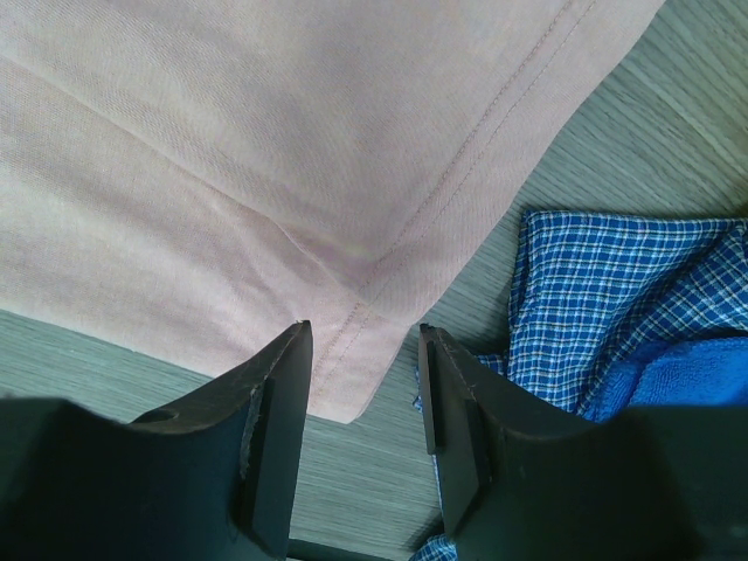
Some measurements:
from the camera's view, the pink fabric at (x=229, y=170) is, relative to the blue checked cloth at (x=605, y=285), on the left.
Vertical direction in the photo, the blue checked cloth at (x=605, y=285) to the pink fabric at (x=229, y=170): up.
